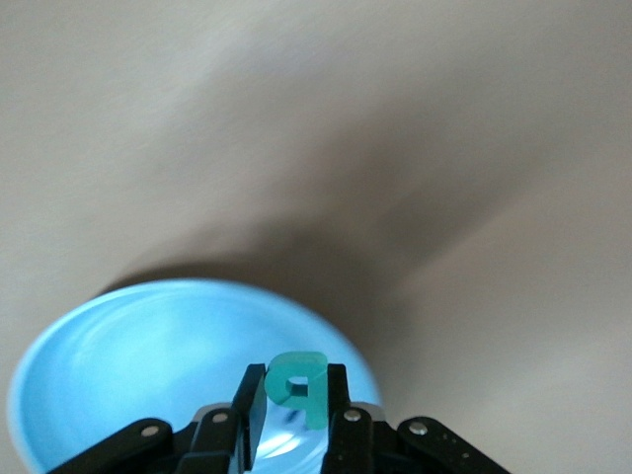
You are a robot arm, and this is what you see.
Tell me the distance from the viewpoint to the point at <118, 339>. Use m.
0.212 metres

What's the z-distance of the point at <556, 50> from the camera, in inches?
7.0 inches

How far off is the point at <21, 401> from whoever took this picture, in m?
0.202 metres

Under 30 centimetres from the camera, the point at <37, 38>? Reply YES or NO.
YES

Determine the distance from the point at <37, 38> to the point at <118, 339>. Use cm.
15.0 centimetres

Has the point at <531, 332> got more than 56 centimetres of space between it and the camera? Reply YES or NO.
NO

